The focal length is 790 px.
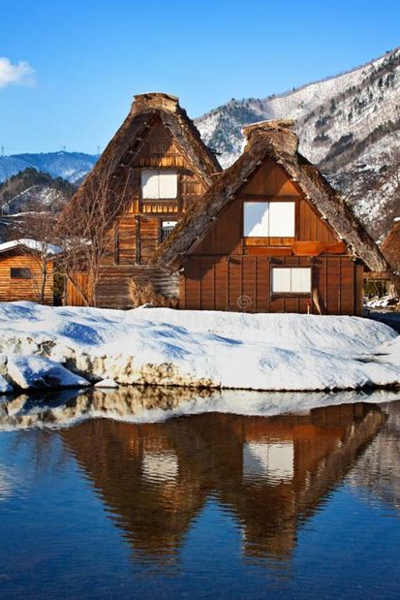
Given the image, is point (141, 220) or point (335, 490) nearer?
point (335, 490)

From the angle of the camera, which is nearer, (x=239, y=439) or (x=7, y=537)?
(x=7, y=537)

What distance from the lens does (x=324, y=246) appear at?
83.1 ft

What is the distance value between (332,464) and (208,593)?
14.1 ft

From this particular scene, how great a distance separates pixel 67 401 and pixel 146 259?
1629cm

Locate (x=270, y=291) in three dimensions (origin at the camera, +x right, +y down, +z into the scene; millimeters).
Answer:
(2303, -284, 25671)

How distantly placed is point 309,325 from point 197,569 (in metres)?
16.3

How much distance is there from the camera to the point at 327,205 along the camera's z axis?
2417 centimetres

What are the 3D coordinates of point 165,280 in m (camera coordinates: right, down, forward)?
(-1.21, -0.67, 27.32)

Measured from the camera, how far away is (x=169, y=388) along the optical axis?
620 inches

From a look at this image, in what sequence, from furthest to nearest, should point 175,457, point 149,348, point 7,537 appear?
point 149,348 > point 175,457 > point 7,537

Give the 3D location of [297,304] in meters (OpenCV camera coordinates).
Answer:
(3.19, 0.16, 25.66)

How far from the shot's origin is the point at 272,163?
25.4m

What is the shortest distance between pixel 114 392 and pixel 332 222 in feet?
38.3

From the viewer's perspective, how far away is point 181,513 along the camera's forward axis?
716cm

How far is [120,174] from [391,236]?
24113 mm

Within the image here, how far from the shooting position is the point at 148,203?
98.7ft

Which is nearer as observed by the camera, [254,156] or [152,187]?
[254,156]

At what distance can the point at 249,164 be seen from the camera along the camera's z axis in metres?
24.6

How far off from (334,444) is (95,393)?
599cm

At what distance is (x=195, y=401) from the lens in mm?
14088

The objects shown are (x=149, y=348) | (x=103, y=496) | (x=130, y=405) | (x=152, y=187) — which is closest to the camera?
(x=103, y=496)

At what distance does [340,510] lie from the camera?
734 cm
